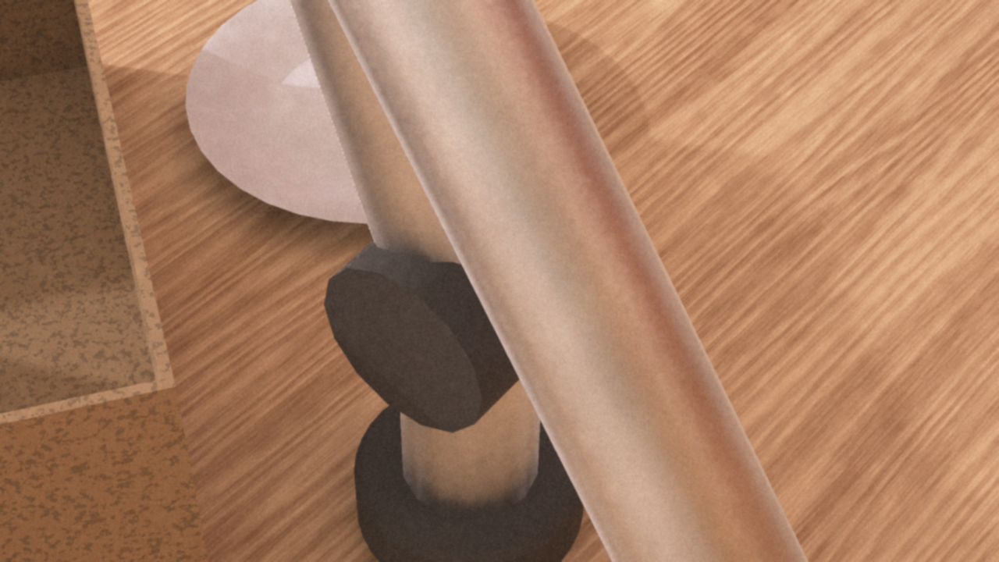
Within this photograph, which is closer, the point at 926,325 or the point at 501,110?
the point at 501,110

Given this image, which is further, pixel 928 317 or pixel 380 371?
pixel 928 317

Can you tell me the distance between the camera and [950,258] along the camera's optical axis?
0.961 metres

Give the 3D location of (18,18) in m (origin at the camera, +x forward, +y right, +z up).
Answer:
(1.015, -0.272, 0.148)

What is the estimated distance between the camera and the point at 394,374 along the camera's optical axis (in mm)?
725

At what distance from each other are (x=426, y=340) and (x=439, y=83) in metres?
0.140

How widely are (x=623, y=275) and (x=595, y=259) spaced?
1.2cm

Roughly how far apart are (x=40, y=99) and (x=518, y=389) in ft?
1.385

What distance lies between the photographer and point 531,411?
0.770 m

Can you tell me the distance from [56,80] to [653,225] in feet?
1.177

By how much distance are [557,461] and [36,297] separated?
0.973 ft

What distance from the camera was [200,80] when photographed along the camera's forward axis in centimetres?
102.1

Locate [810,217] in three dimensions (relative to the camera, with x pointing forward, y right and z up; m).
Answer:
(0.980, 0.170, 0.035)

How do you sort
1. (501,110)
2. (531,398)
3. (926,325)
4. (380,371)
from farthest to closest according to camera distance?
(926,325) → (380,371) → (531,398) → (501,110)

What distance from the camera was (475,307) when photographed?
0.685m

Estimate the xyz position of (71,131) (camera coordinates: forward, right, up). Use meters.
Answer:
(1.015, -0.242, 0.084)

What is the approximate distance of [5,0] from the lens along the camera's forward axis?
100.4 centimetres

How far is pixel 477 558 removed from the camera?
0.789 m

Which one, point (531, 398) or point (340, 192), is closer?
point (531, 398)

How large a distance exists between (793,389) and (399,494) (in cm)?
21.6

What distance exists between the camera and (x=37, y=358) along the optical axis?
2.960 feet

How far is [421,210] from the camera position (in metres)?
0.675

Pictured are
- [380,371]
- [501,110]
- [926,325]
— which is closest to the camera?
[501,110]
